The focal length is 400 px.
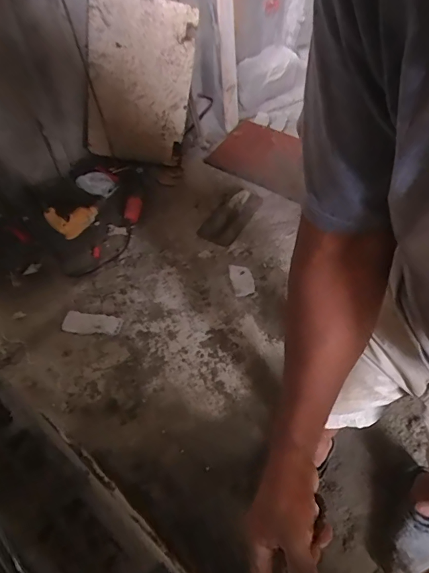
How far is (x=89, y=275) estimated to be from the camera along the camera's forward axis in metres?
1.431

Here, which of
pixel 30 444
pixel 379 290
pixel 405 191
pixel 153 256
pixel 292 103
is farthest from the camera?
pixel 292 103

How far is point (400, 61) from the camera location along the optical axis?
207 millimetres

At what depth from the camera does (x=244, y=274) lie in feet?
4.763

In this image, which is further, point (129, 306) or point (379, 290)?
point (129, 306)

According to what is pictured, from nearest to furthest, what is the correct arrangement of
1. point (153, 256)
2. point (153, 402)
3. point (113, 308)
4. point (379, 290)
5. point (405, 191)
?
1. point (405, 191)
2. point (379, 290)
3. point (153, 402)
4. point (113, 308)
5. point (153, 256)

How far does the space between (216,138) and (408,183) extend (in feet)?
6.260

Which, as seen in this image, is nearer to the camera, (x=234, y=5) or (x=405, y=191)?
(x=405, y=191)

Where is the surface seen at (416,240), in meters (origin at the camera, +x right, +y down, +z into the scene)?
(0.145, -0.033, 0.283)

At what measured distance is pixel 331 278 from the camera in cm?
35.0

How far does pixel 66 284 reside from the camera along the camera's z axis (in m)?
1.392

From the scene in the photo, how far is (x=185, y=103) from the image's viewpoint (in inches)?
67.01

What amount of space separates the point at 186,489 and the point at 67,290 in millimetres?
751

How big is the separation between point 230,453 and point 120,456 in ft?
1.001

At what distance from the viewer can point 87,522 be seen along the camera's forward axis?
45.8cm

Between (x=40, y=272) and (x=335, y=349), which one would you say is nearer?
(x=335, y=349)

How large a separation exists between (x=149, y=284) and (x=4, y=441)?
0.948 metres

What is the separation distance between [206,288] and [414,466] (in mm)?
829

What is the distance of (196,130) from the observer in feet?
6.326

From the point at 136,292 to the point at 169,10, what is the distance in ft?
3.545

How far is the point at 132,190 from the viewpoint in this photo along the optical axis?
1.594m

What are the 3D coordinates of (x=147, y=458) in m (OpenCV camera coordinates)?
(-0.185, 0.477, 1.097)

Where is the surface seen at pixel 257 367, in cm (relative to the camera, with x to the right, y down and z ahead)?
(13.8, 25.7, 125.4)
